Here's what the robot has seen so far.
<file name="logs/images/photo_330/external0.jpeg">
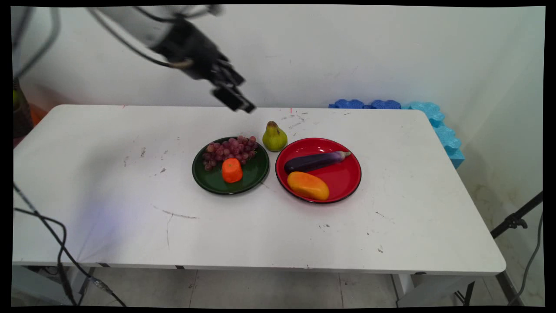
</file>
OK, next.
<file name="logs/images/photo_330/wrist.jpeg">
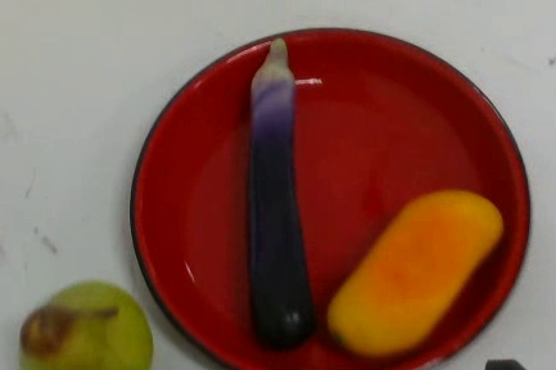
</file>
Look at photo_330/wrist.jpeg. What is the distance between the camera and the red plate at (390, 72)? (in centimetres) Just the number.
51.9
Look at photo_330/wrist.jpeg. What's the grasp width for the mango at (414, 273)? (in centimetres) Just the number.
5.6
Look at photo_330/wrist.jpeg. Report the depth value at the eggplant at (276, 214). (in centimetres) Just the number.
46.6
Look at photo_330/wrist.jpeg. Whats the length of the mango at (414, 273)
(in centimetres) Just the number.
11.8
